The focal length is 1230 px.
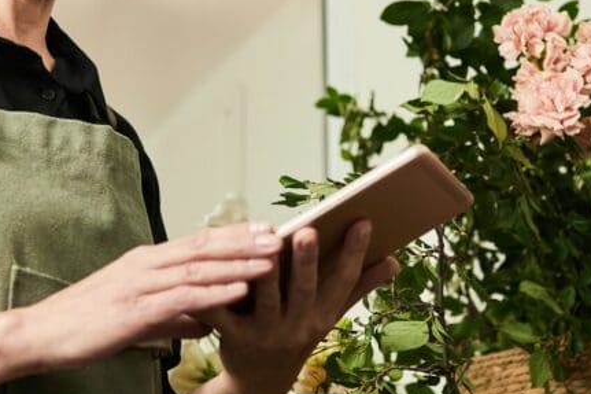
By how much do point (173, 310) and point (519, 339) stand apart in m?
0.70

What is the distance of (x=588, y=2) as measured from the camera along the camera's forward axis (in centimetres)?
215

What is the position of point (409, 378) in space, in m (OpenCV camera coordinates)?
(0.24, 0.39, 2.66)

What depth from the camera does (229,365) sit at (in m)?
1.19

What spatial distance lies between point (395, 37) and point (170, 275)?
1952 mm

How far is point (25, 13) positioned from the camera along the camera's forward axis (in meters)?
1.24

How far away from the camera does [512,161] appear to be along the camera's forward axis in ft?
5.21

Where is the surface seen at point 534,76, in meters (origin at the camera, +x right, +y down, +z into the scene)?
(0.30, -0.15, 1.52)

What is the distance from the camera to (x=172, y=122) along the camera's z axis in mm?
2807

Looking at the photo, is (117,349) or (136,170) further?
(136,170)

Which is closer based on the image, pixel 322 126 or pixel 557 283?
pixel 557 283

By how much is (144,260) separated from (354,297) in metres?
0.27

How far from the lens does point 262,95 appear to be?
292cm

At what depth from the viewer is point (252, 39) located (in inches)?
116

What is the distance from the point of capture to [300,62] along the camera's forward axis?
298 cm

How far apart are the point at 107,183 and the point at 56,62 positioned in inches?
6.2

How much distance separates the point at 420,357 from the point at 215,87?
4.85 ft

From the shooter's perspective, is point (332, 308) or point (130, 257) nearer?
point (130, 257)

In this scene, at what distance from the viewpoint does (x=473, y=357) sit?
1651mm

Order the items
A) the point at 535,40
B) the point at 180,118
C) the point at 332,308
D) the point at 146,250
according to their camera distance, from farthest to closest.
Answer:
1. the point at 180,118
2. the point at 535,40
3. the point at 332,308
4. the point at 146,250

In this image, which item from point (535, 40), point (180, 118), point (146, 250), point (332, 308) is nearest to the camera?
point (146, 250)

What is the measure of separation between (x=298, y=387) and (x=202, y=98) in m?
1.43

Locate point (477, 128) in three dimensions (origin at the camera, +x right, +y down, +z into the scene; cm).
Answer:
(24, -9, 160)
